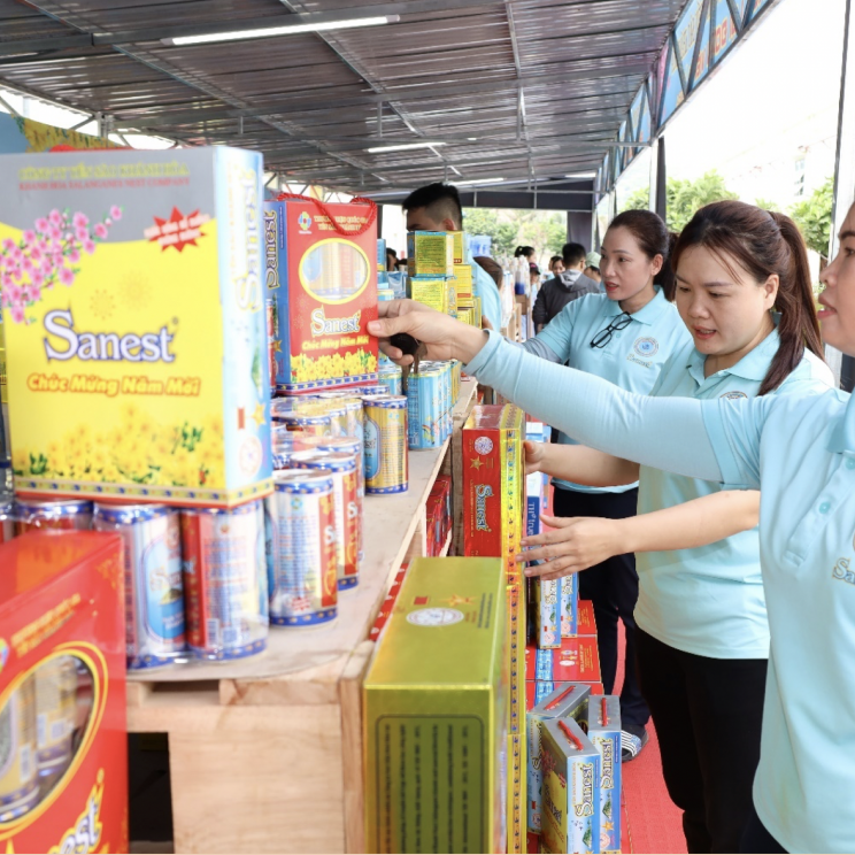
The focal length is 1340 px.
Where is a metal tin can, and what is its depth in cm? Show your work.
Location: (149, 582)
Endpoints: (139, 506), (162, 664)
Span in the image = √((162 - 139)² + (664 - 506)²) = 160 px
True span ≈ 10.7 cm
Distance from the camera = focal length · true span / span in the image = 1340 · 10.7 / 160 = 89.6 cm
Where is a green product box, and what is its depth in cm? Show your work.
Location: (440, 713)
Endpoints: (428, 852), (455, 559)
Span in the image = √((455 - 428)² + (852 - 559)²) = 294 px
True span ≈ 19.7 cm
Distance from the camera = focal length · true span / span in the image = 1340 · 19.7 / 294 = 89.8 cm
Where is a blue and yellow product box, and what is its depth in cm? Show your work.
Location: (137, 324)
Endpoints: (117, 151), (156, 500)
Span in the image = √((156 - 117)² + (500 - 151)²) = 351 px
True span ≈ 23.8 cm
Distance from the camera = focal length · true span / span in the image = 1340 · 23.8 / 351 = 90.9 cm
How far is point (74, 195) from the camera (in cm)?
90.8
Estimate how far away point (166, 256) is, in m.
0.890
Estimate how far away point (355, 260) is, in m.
1.250
